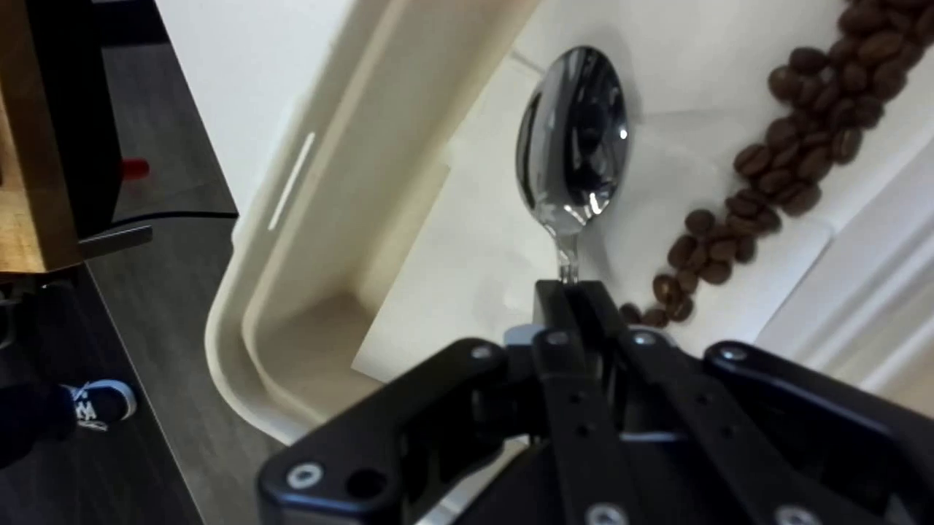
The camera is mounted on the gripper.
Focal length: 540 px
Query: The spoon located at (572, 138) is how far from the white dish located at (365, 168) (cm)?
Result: 6.8 cm
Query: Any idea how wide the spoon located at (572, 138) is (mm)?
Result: 34 mm
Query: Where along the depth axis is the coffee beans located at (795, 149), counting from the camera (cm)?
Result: 16.5 cm
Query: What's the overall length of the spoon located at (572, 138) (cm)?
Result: 5.9 cm
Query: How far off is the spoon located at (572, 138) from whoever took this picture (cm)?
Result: 15.9 cm
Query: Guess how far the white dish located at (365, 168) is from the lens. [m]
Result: 0.177 m
